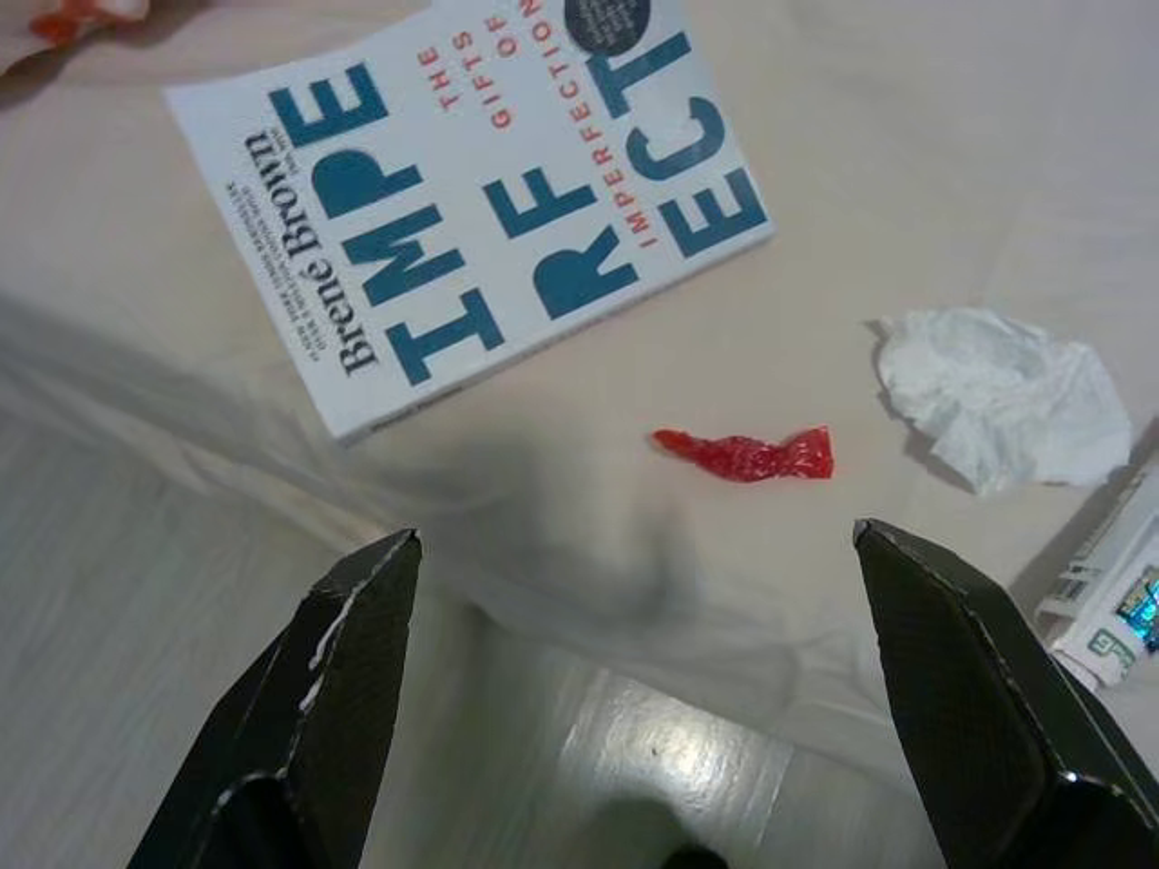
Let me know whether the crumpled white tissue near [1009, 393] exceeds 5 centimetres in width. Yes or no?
yes
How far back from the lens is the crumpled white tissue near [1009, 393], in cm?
26.7 centimetres
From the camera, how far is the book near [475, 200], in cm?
28.1 centimetres
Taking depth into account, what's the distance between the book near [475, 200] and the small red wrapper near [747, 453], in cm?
14.0 centimetres
